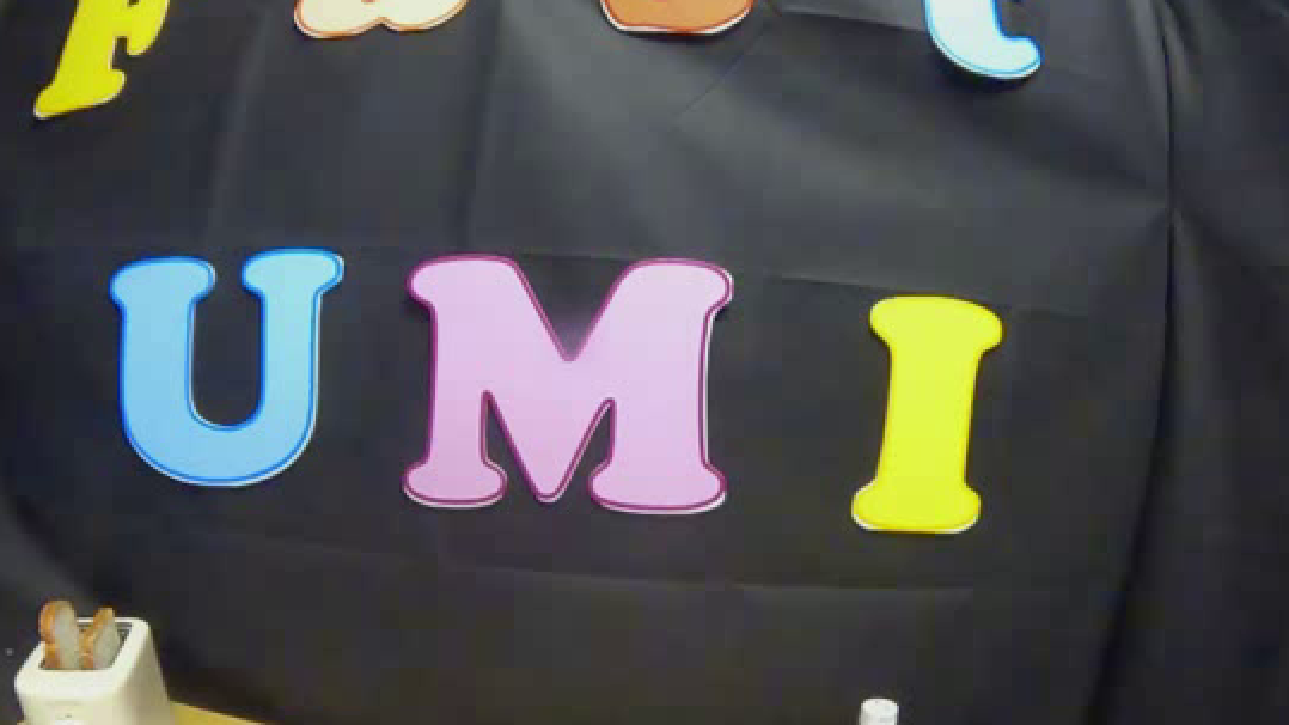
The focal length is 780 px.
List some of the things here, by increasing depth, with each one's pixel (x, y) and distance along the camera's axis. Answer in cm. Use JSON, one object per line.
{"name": "colorful letter", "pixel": [156, 300], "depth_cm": 76.8}
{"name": "colorful letter", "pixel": [642, 364], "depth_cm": 79.7}
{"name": "colorful letter", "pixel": [936, 345], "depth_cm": 82.1}

